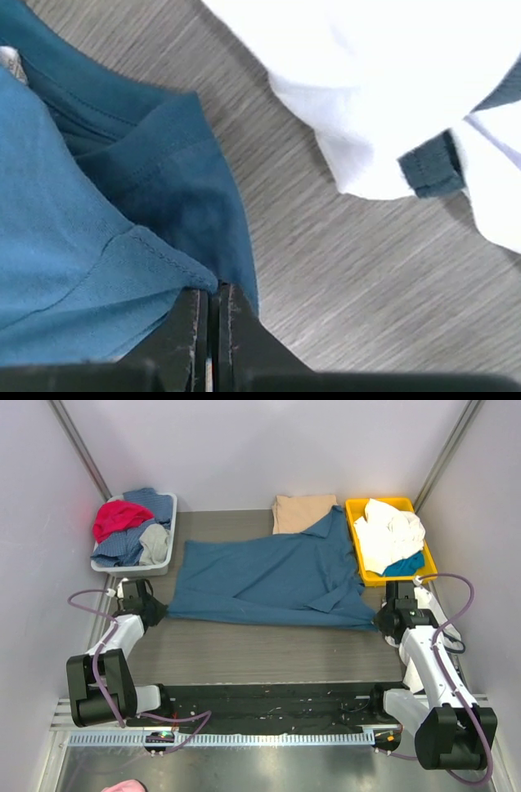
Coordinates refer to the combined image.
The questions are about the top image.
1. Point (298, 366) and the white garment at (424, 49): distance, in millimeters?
88 mm.
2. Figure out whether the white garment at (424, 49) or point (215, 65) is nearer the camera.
The white garment at (424, 49).
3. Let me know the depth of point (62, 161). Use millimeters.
186 mm.
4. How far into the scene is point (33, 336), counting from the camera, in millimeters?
199 mm.
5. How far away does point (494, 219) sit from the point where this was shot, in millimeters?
181 mm.
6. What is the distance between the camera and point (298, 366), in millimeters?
82 mm.
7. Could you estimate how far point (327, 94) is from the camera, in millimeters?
154 mm.
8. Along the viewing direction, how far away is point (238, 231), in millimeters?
197 mm.
